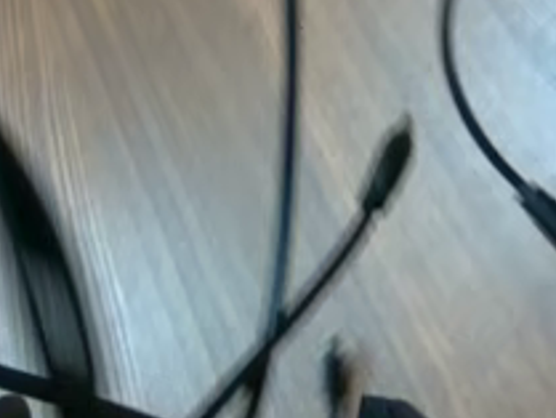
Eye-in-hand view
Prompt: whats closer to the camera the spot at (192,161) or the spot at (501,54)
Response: spot at (501,54)

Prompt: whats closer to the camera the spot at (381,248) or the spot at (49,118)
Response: spot at (381,248)

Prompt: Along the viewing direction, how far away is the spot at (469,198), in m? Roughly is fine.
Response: 0.35

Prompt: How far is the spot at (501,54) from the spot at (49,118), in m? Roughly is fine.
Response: 0.27

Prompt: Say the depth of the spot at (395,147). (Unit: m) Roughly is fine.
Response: 0.37

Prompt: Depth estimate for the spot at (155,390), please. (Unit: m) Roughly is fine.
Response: 0.40

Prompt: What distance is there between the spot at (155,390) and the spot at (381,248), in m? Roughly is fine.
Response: 0.12

